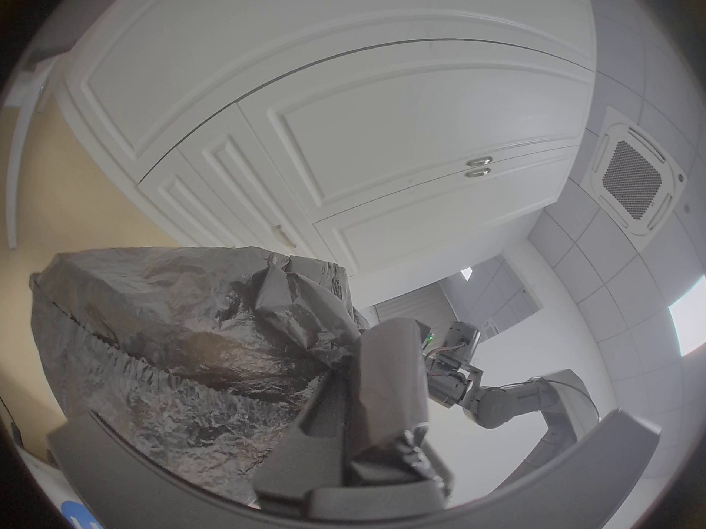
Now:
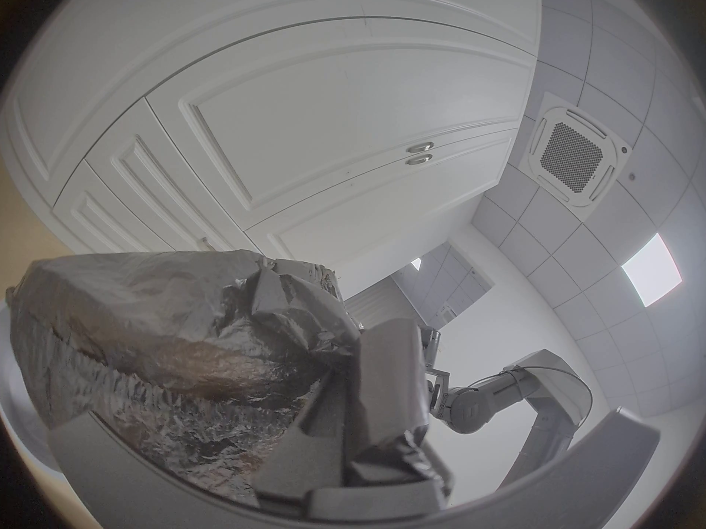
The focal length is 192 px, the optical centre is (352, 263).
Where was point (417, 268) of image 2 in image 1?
[467, 278]
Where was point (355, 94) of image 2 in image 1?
[421, 111]
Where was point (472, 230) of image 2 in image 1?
[528, 246]
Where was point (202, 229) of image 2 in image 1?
[278, 218]
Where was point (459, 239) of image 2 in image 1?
[514, 253]
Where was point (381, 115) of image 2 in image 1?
[444, 131]
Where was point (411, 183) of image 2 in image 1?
[468, 195]
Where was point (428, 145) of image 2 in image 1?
[487, 160]
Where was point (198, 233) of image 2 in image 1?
[274, 221]
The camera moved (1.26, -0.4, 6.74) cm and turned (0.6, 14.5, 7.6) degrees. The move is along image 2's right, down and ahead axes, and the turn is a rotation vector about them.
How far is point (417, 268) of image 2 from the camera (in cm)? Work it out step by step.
Same point in image 1: (467, 278)
Lens distortion: too large to triangulate
Estimated depth ≈ 472.9 cm
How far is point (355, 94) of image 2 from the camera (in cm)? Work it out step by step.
Same point in image 1: (421, 111)
Lens distortion: too large to triangulate
Estimated depth ≈ 34.7 cm
